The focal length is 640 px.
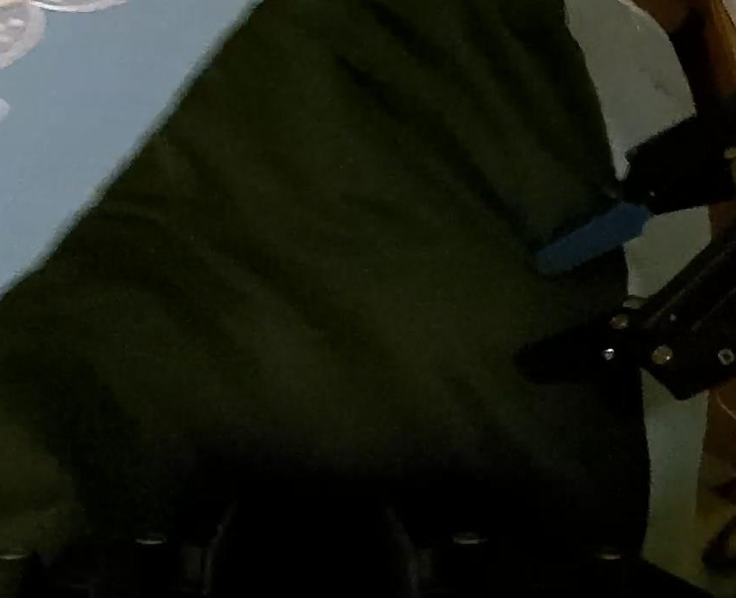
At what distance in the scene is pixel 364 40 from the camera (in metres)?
0.269

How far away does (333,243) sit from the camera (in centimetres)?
22.8

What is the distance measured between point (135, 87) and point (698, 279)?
249 millimetres

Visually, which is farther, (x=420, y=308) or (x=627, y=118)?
(x=627, y=118)

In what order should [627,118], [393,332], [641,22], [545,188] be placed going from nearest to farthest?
1. [393,332]
2. [545,188]
3. [627,118]
4. [641,22]

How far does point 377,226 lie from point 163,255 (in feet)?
0.255

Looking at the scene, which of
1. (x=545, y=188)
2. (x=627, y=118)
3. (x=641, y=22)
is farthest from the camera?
(x=641, y=22)

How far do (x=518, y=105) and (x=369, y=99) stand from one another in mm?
68

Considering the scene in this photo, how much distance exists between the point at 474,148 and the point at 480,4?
0.086 meters

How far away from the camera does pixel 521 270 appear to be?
0.247m

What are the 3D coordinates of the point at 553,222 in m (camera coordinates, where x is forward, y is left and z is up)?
(0.258, -0.077, 0.032)

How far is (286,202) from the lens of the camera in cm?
23.1

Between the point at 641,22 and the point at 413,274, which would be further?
the point at 641,22

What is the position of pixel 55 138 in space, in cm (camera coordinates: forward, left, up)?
(25.1, 13.5, 7.3)

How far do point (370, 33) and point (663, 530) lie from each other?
9.88 inches

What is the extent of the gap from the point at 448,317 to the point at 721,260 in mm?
97

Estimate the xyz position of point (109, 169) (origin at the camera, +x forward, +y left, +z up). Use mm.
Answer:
(251, 107, 56)

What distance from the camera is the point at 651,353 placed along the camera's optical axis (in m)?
0.173

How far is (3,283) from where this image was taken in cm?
21.2

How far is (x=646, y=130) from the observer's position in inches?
14.95

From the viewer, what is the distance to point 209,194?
0.227m

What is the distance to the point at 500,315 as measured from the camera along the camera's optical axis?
0.233 m
